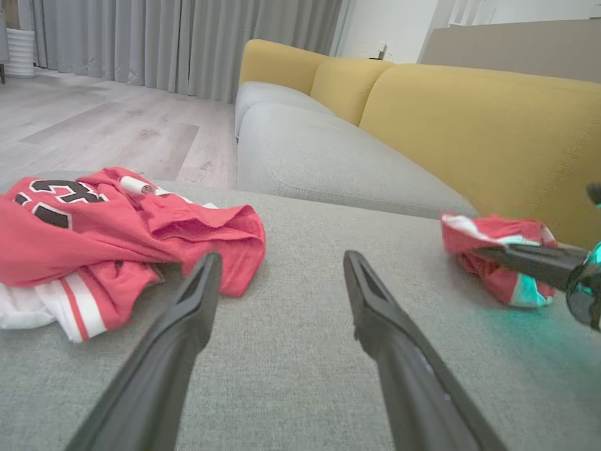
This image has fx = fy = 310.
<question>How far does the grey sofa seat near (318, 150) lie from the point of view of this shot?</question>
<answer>About 80.4 centimeters.</answer>
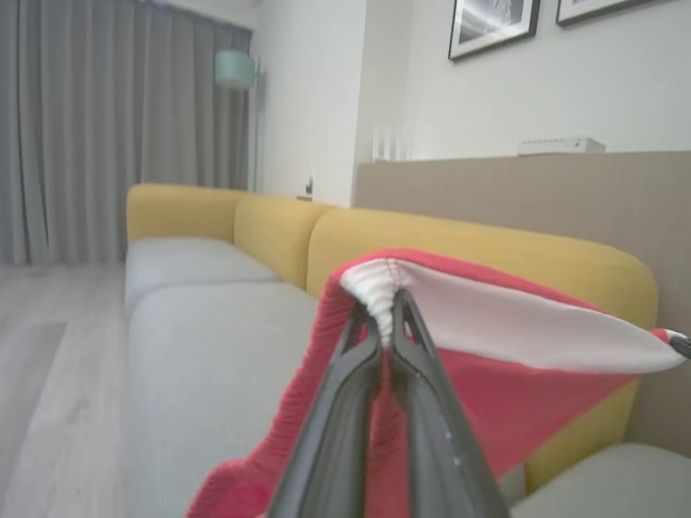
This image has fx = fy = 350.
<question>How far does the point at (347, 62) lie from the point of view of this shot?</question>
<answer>About 179.9 centimeters.</answer>
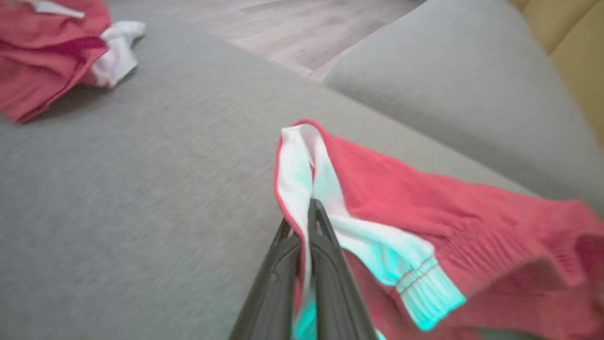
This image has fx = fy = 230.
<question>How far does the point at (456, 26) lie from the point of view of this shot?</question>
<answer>About 64.9 centimeters.</answer>
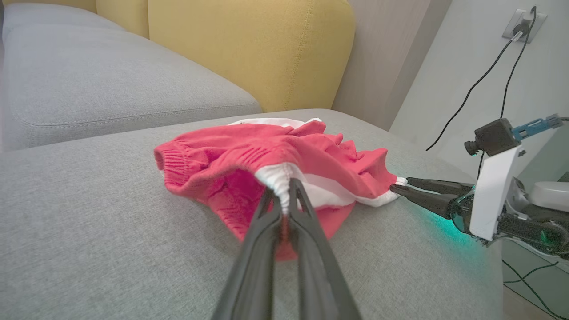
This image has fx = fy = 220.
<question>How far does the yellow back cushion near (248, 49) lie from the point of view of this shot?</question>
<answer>About 70.6 centimeters.</answer>
